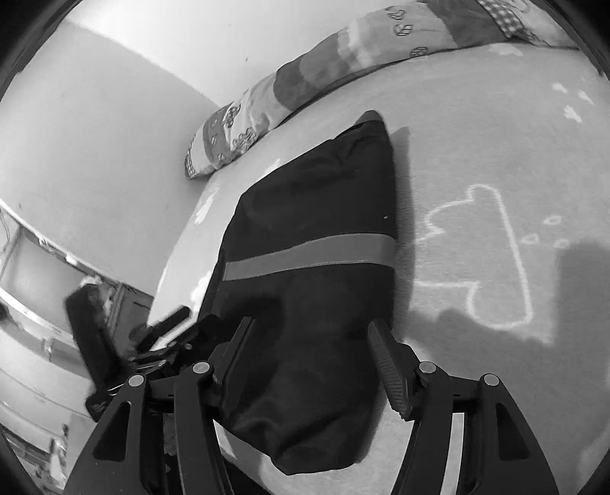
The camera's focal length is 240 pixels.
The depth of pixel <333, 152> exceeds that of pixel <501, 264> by 4.6 in.
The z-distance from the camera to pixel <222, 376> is 2.9 in.
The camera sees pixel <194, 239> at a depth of 25.4 in.
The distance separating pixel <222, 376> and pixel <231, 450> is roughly 9.4 in.
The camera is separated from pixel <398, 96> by 11.4 in.
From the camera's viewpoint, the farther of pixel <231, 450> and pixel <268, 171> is pixel <268, 171>.
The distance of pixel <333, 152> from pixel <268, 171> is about 10.7 in.
